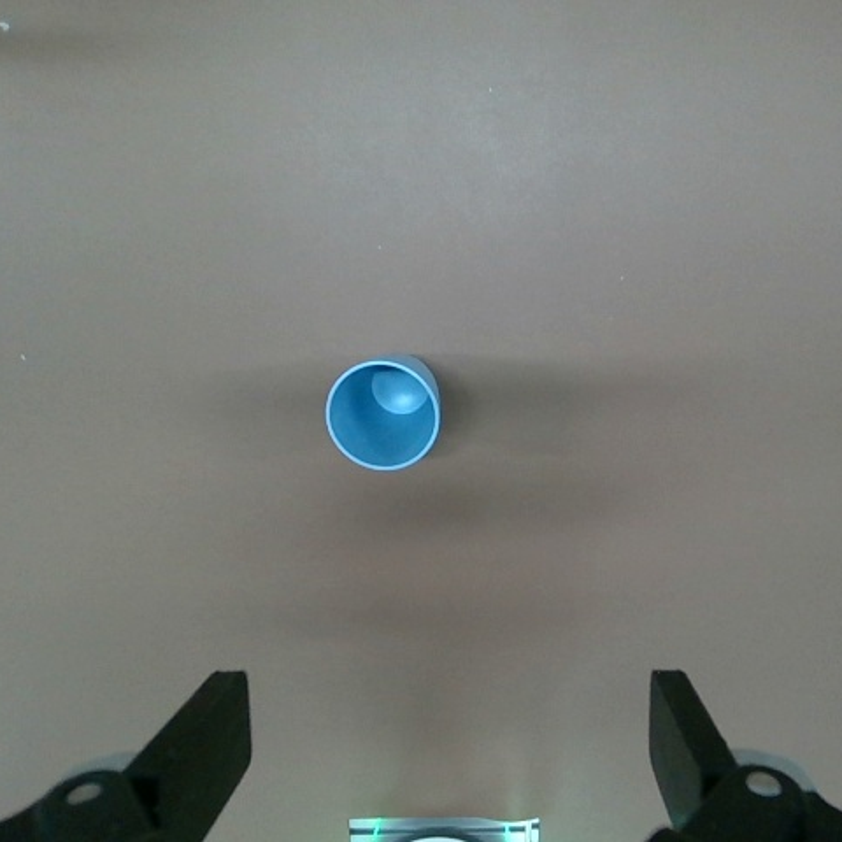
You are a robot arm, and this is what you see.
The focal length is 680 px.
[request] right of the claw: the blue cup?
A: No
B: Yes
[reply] A
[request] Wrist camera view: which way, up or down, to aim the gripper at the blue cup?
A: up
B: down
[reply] A
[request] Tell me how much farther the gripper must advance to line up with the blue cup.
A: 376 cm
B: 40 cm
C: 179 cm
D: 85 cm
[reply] B
